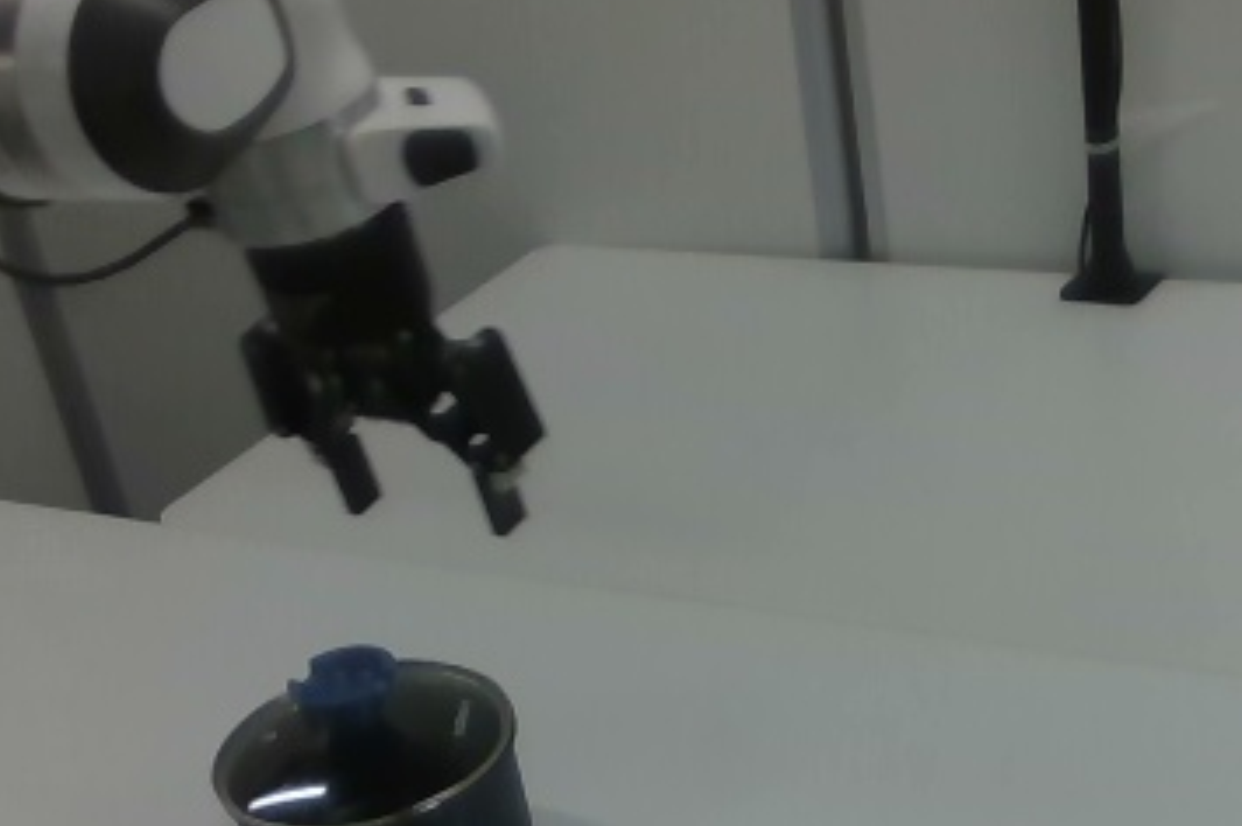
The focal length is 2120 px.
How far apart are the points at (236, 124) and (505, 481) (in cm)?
23.2
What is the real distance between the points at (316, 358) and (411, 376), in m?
0.056
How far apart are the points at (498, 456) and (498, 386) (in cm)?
3.3
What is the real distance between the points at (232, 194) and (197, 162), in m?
0.086
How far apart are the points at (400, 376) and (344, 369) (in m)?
0.032
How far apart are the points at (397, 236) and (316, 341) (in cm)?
5.9
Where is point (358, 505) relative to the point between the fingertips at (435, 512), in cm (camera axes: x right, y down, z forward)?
-4.1, -0.5, 1.4
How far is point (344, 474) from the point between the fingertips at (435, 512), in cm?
4.9
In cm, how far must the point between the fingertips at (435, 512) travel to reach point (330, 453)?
5.9
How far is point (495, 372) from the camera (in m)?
0.967
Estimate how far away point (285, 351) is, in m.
1.019
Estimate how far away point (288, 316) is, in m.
0.950
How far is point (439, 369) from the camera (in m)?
0.989
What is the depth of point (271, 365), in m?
1.019
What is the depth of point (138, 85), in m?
0.786
